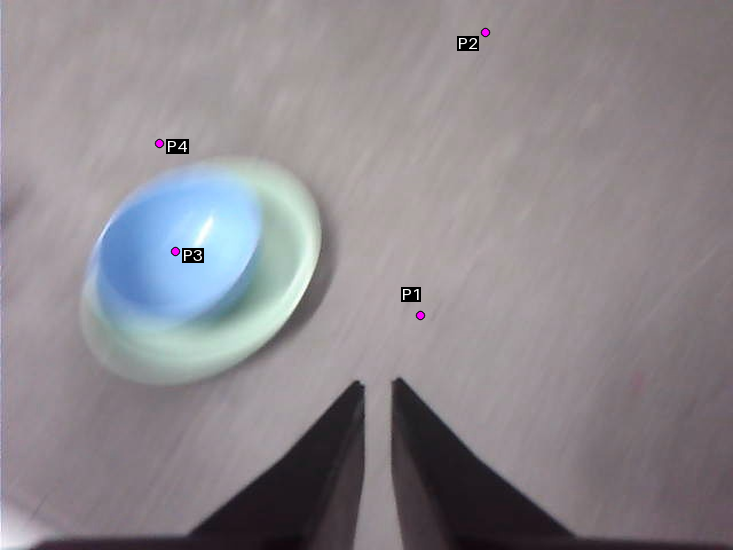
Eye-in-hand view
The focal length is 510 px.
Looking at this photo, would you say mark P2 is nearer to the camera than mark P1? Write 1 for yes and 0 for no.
0

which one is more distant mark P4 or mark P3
Looking at mark P4 and mark P3, the one further back is mark P4.

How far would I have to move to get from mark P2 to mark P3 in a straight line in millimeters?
The distance from mark P2 to mark P3 is 422 mm.

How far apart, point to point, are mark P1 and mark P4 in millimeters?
The real-world distance between mark P1 and mark P4 is approximately 349 mm.

